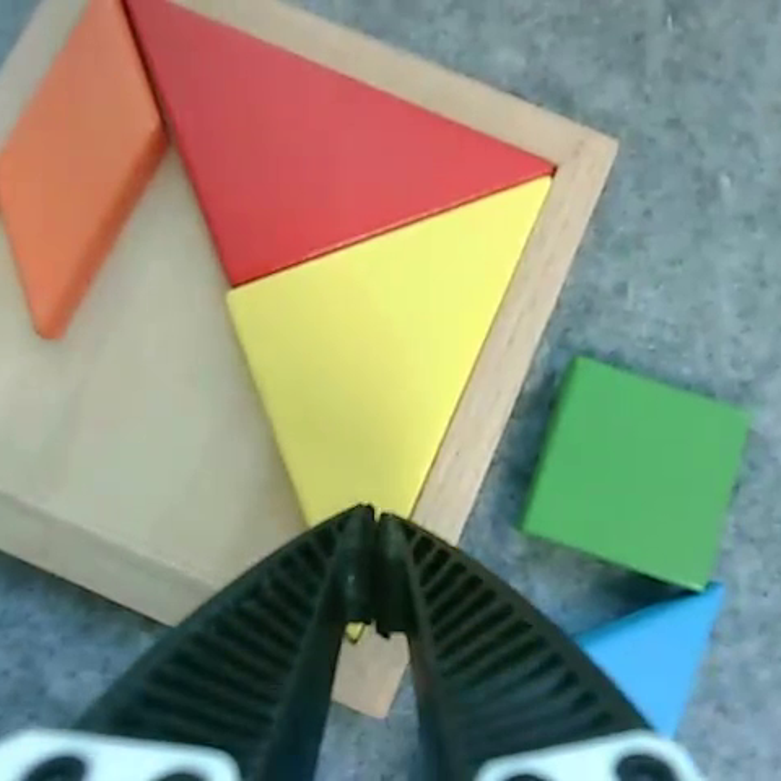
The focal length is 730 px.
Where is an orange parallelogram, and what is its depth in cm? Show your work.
Location: (74, 163)
Opposite edges: (11, 128), (135, 200)
Apparent size = sqrt((135 - 11)**2 + (200 - 128)**2) = 143 px
True size ~ 2.7 cm
Distance from the camera = focal length * true size / apparent size = 730 * 2.7 / 143 = 13.8 cm
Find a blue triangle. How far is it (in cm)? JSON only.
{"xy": [650, 653], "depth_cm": 13.4}
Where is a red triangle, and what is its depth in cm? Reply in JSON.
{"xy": [295, 155], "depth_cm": 14.5}
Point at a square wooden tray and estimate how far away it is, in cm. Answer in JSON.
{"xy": [83, 409], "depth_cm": 14.4}
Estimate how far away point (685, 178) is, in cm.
15.9
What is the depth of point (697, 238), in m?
0.157
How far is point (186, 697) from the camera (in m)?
0.082
